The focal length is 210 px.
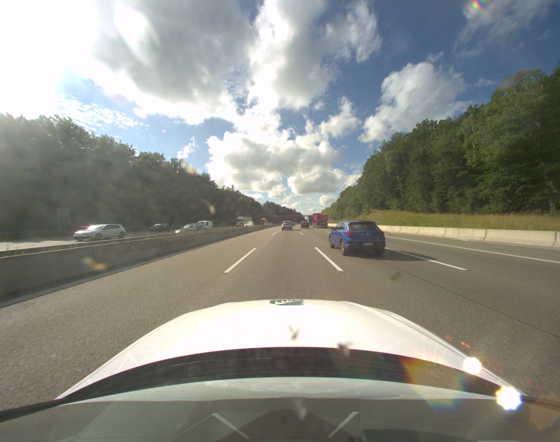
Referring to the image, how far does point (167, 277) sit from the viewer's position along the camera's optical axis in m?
5.93

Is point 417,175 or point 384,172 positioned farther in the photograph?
point 384,172

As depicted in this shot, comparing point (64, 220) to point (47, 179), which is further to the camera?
point (47, 179)

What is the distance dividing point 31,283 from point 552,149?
3877cm

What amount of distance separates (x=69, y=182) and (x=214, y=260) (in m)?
52.2

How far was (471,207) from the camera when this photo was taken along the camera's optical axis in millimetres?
30925

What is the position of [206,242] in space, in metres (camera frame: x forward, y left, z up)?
(15.72, 5.80, -1.66)

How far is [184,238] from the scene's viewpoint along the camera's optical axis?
42.3 ft

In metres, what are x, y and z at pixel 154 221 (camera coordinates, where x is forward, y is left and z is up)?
(57.79, 35.64, -0.57)

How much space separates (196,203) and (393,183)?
220 ft

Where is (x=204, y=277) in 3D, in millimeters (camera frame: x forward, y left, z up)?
(5852, 2206, -1587)

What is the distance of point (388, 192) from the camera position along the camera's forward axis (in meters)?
58.6

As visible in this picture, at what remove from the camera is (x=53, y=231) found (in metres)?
28.1

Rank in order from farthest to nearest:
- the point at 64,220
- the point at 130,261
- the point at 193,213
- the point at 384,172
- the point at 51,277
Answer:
1. the point at 193,213
2. the point at 384,172
3. the point at 64,220
4. the point at 130,261
5. the point at 51,277

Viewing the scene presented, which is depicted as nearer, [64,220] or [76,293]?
[76,293]

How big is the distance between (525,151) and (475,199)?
8903 mm

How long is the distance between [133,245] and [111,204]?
171 ft

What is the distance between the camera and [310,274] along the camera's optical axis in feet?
19.2

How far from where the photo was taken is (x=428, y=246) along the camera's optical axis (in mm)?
11679

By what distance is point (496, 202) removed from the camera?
28144mm

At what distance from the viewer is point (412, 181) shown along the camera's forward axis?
40422 millimetres

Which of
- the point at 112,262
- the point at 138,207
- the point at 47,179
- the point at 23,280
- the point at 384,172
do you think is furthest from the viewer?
the point at 384,172

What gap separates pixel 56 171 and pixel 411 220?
58696mm
